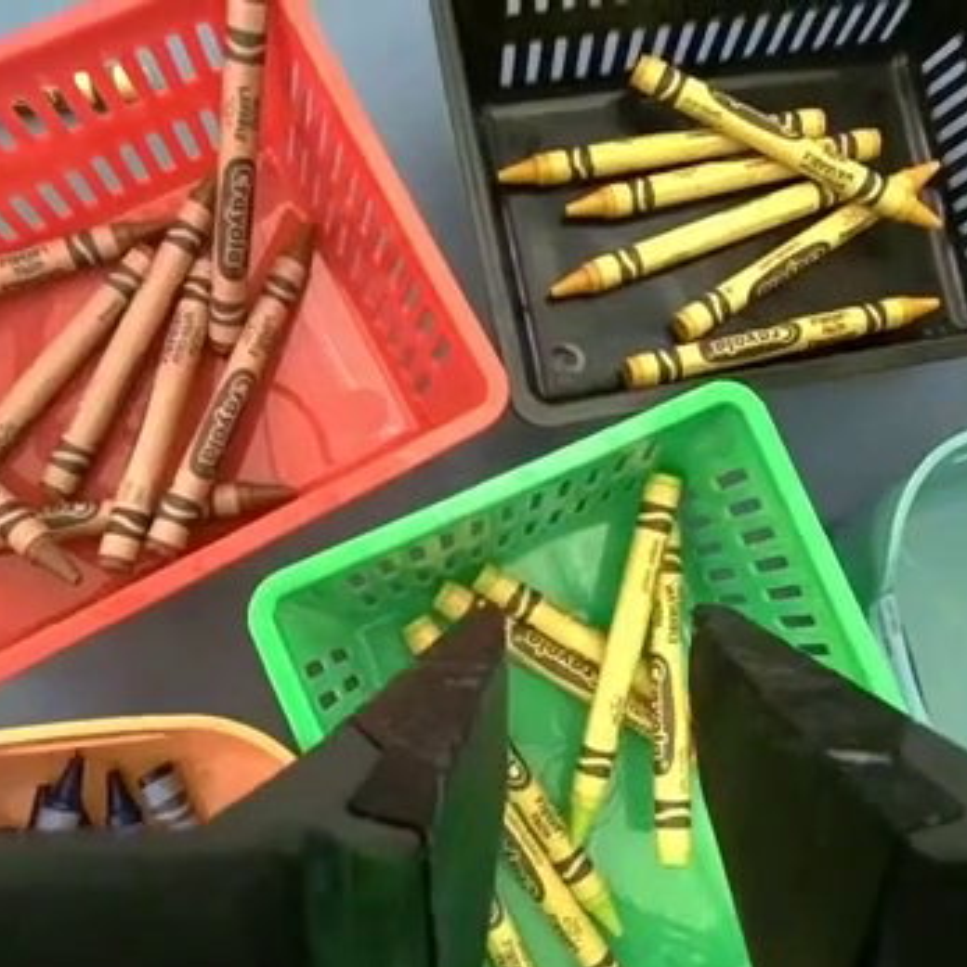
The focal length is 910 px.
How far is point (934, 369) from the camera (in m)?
0.256
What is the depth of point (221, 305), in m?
0.220
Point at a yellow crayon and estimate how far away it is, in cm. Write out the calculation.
Position in the image: (717, 110)
Endpoints: (634, 69), (940, 224)
Span in the image = sqrt((940 - 634)**2 + (224 - 69)**2) = 343 px
Actual span ~ 9.5 cm
Depth = focal length * actual span / span in the image = 910 * 9.5 / 343 = 25.2 cm
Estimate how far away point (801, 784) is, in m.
0.076
